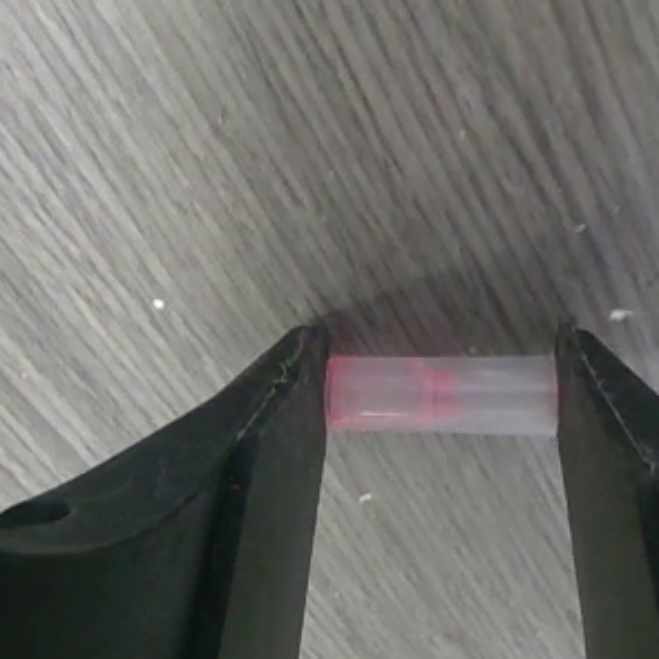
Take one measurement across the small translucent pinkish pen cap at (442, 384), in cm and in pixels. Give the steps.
Actual span ≈ 1.2 cm
Opposite edges: (442, 358), (442, 432)
Span in the image = 432 - 358 = 74 px
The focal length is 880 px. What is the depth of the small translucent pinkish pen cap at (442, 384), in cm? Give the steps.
Depth = focal length × actual span / span in the image = 880 × 1.2 / 74 = 14.3 cm
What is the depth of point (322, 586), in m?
0.180
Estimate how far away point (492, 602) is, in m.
0.184
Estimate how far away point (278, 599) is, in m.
0.108
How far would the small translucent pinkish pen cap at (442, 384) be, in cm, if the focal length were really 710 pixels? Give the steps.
Depth = focal length × actual span / span in the image = 710 × 1.2 / 74 = 11.5 cm
